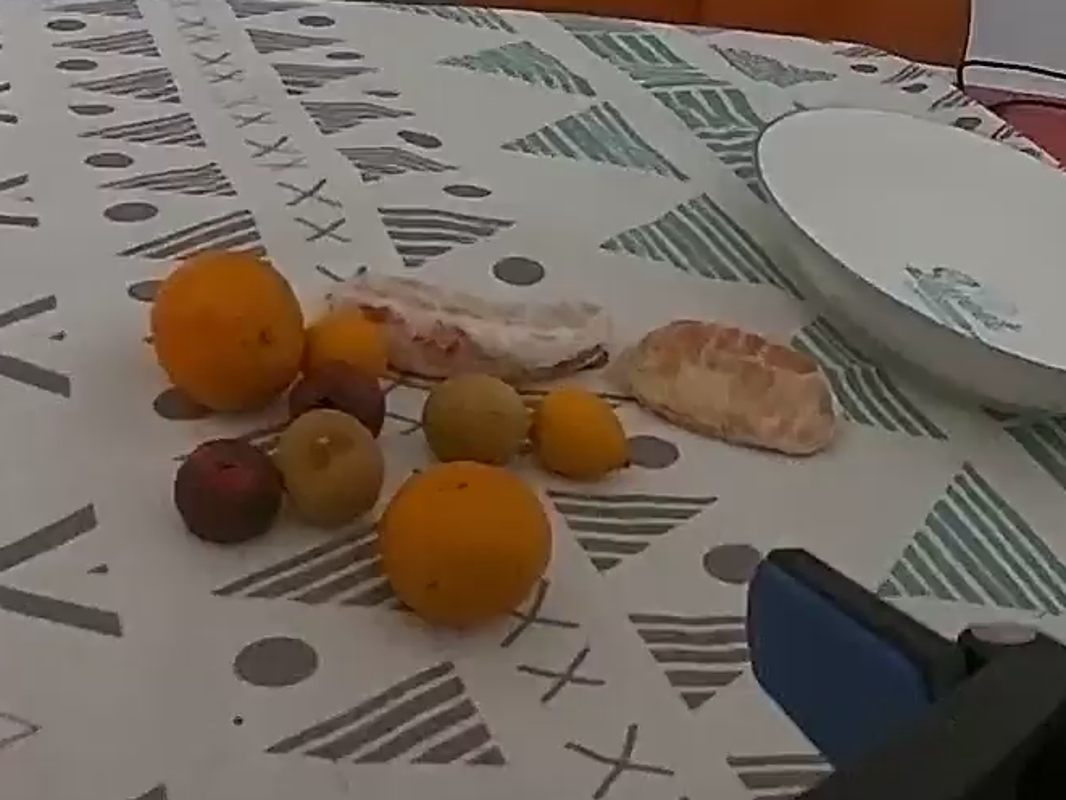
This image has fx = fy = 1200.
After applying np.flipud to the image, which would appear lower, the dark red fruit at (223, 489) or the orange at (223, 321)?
the orange

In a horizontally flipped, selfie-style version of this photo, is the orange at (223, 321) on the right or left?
right

